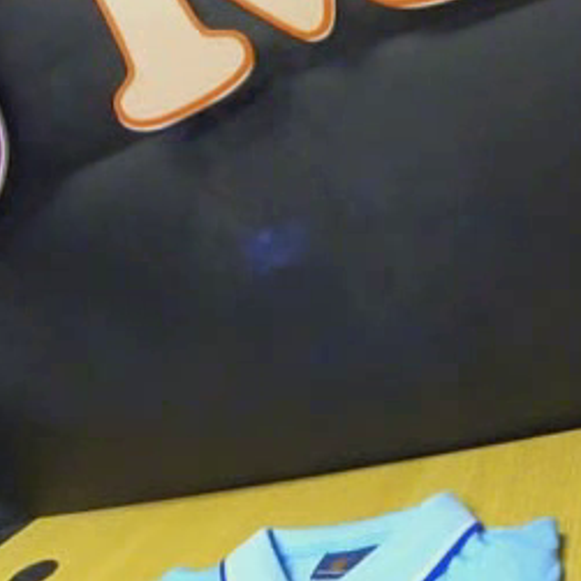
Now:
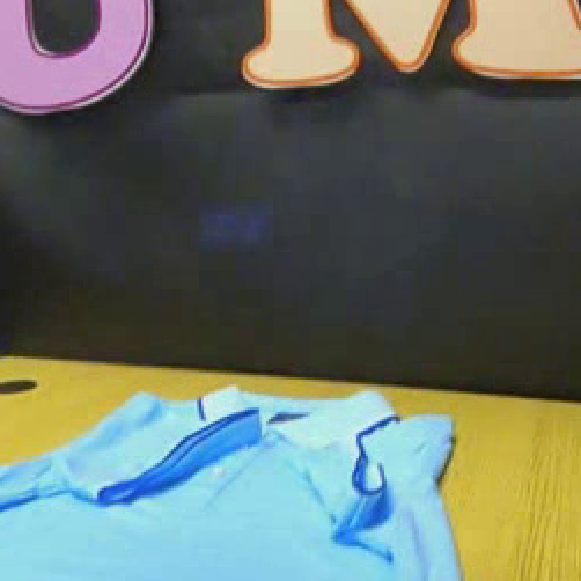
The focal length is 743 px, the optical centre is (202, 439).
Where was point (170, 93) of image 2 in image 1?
[57, 176]
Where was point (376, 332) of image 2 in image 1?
[424, 386]
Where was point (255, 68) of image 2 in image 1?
[133, 109]
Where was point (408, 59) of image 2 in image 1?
[312, 24]
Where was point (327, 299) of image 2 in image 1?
[355, 365]
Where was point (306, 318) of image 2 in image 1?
[340, 395]
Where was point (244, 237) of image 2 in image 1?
[222, 319]
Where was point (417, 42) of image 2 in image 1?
out of view
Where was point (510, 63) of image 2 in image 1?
out of view
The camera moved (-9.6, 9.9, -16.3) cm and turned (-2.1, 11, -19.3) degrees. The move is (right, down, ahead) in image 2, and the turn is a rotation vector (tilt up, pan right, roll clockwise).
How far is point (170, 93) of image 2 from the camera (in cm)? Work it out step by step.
Match in image 1: (57, 176)
Lens distortion: too large to triangulate
Depth by eye ≈ 69.5 cm
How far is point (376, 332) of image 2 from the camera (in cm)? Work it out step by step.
Match in image 1: (424, 386)
Lens distortion: too large to triangulate
Depth by eye ≈ 71.7 cm
